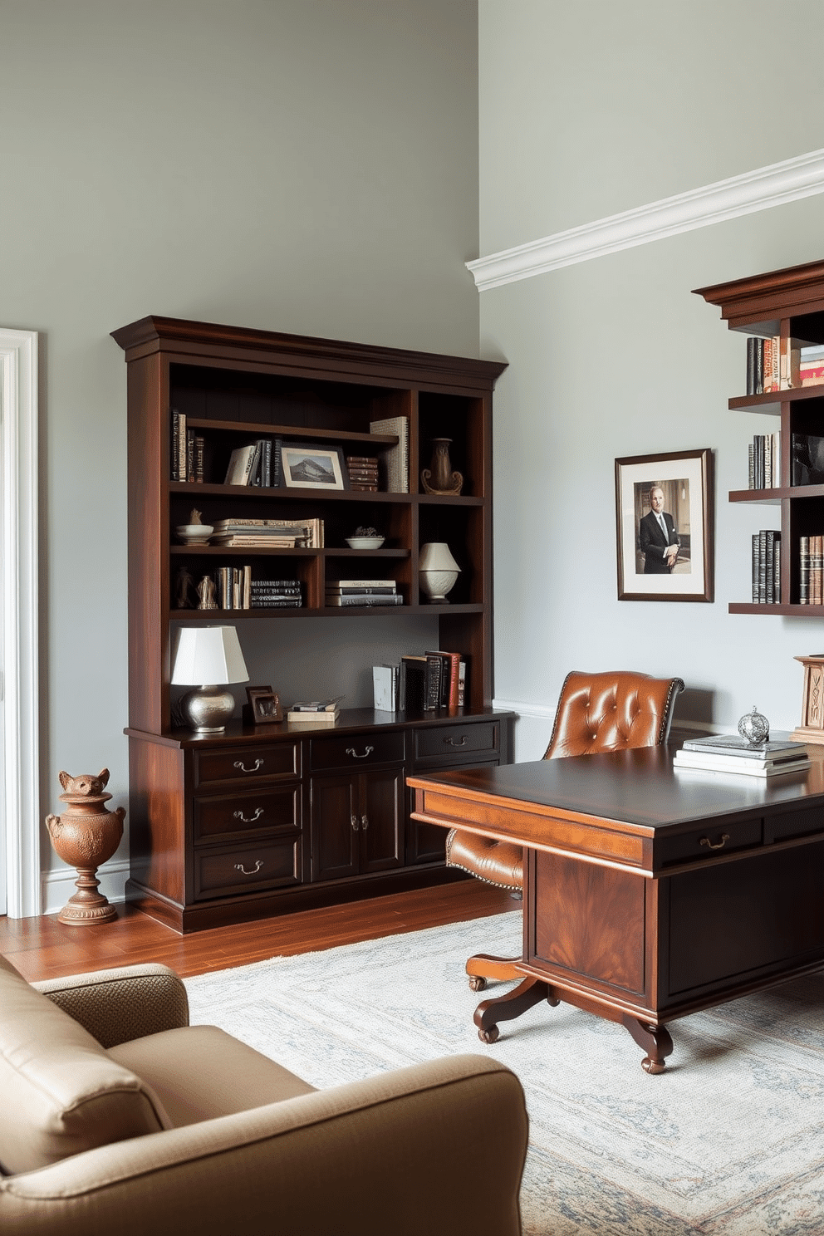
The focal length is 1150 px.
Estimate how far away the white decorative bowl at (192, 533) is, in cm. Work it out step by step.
Endpoints: (175, 532), (212, 533)
Actual size ≈ 15.7 cm
Size in pixels = √((212 − 175)² + (533 − 532)²) = 37 px
Distance = focal length × actual size ÷ size in pixels = 1150 × 15.7 ÷ 37 = 488.0 cm
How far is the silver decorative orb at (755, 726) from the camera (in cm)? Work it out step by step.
Endpoints: (745, 714), (764, 743)
Actual size ≈ 11.1 cm
Size in pixels = √((764 − 745)² + (743 − 714)²) = 35 px
Distance = focal length × actual size ÷ size in pixels = 1150 × 11.1 ÷ 35 = 364.7 cm
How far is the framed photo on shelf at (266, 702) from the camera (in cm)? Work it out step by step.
Endpoints: (264, 686), (264, 723)
Actual size ≈ 16.3 cm
Size in pixels = 723 − 686 = 37 px
Distance = focal length × actual size ÷ size in pixels = 1150 × 16.3 ÷ 37 = 506.6 cm
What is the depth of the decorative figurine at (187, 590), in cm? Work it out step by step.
Endpoints: (185, 566), (185, 609)
Actual size ≈ 17.7 cm
Size in pixels = 609 − 566 = 43 px
Distance = focal length × actual size ÷ size in pixels = 1150 × 17.7 ÷ 43 = 473.4 cm
